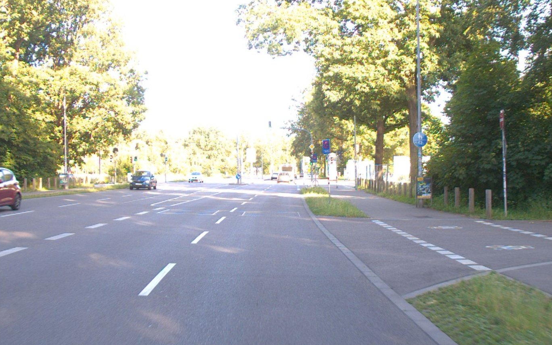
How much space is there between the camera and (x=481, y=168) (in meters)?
23.0

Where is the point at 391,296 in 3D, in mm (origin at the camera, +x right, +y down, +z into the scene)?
(1492, 1527, 8442)

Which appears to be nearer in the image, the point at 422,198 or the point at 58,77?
the point at 422,198

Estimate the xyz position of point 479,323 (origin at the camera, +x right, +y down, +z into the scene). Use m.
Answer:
(2.13, 1.50, 6.85)

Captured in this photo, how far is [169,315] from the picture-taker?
277 inches

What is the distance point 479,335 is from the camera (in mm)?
6381

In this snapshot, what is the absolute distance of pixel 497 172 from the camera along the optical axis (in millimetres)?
23737

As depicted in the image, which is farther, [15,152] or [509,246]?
[15,152]

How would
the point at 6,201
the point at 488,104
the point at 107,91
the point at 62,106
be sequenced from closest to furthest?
1. the point at 6,201
2. the point at 488,104
3. the point at 107,91
4. the point at 62,106

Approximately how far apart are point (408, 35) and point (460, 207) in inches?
748

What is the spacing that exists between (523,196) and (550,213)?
1.74 metres

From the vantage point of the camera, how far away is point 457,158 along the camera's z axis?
2378 cm

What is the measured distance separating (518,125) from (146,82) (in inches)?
1678

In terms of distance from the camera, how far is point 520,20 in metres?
21.9

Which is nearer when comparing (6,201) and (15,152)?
(6,201)

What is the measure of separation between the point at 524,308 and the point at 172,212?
1825cm

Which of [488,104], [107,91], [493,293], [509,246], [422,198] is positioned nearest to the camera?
[493,293]

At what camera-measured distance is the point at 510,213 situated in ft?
66.6

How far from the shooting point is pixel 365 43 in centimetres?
4133

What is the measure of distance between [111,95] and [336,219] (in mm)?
36737

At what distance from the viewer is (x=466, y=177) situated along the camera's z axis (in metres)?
24.0

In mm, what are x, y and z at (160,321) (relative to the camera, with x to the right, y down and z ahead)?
(-1189, 1471, 6663)

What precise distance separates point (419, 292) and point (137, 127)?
5255 cm
